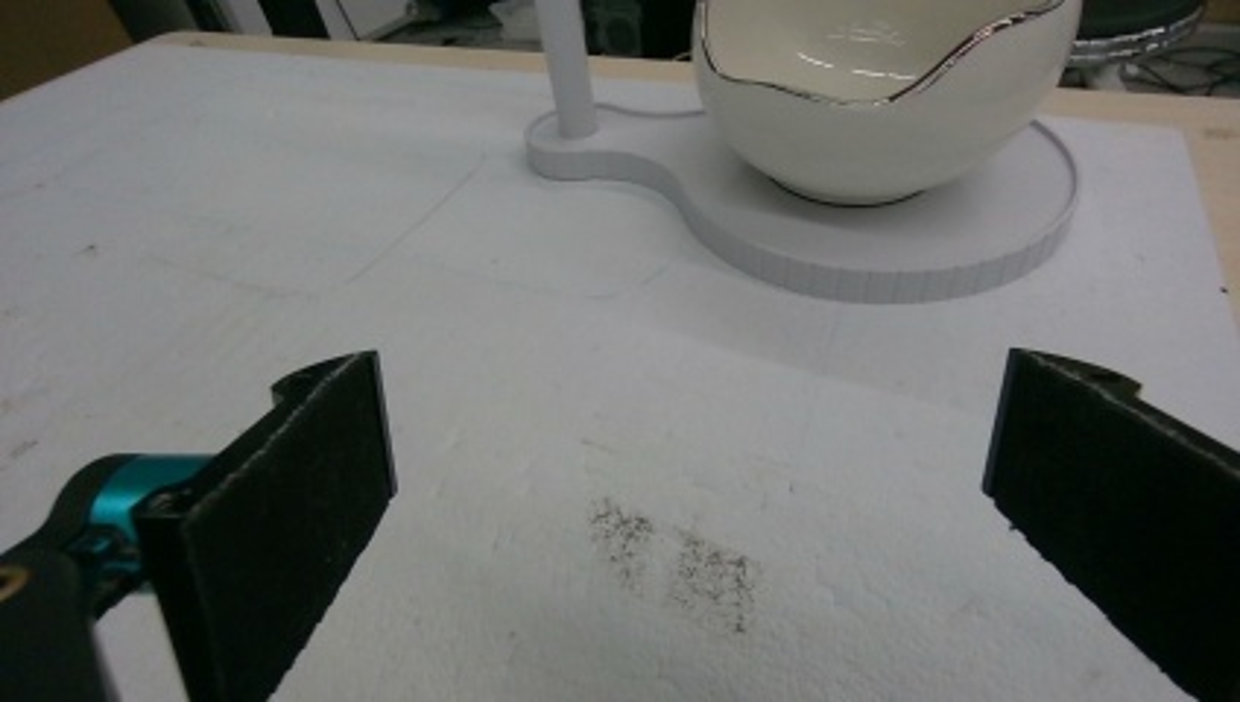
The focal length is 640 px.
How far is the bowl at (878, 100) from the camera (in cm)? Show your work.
Real size ≈ 11.6 cm
Edges: (703, 102), (1039, 102)
Size in the image = 1039 - 703 = 336 px
Depth = focal length * real size / size in the image = 640 * 11.6 / 336 = 22.1 cm
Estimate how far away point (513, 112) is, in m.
0.392
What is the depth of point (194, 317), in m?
0.279
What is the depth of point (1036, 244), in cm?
23.8
